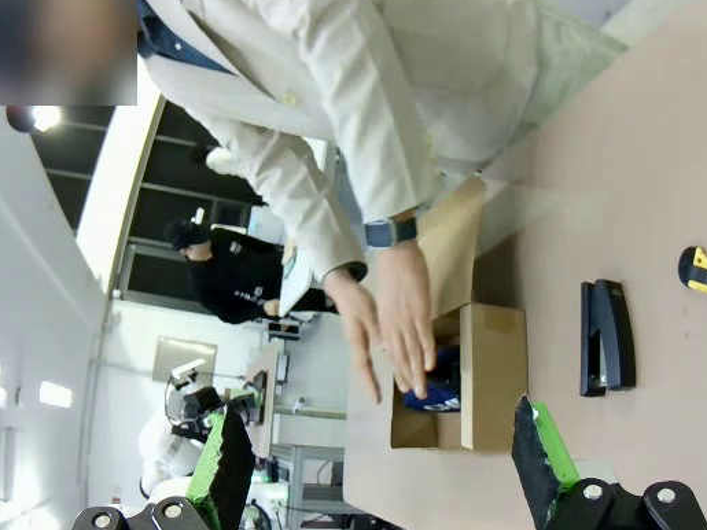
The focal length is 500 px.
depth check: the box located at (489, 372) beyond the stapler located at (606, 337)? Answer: Yes
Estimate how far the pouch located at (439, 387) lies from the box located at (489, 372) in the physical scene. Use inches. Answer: 4.2 in
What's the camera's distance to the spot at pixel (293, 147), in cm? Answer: 86.9 cm
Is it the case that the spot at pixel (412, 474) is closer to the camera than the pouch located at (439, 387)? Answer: No
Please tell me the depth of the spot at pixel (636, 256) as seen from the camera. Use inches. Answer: 18.1 in
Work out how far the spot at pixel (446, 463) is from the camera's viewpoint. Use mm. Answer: 747 mm
